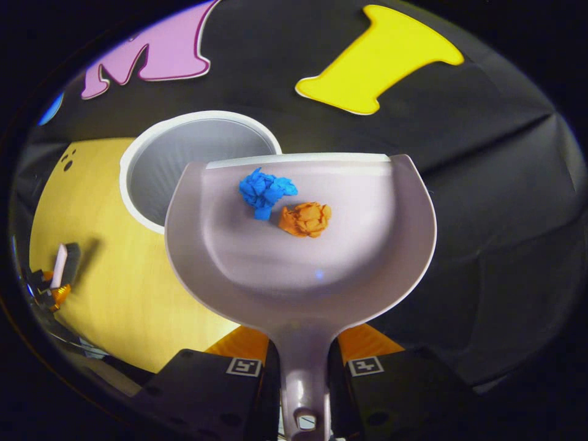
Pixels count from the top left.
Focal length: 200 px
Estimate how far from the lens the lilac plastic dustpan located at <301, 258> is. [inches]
6.2 in
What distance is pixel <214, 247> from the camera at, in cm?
16.3 cm
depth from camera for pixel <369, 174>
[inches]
6.6 in
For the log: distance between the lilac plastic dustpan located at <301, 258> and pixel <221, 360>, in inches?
4.3 in
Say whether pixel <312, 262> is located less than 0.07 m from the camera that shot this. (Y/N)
N
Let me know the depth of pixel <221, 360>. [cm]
6.3 cm
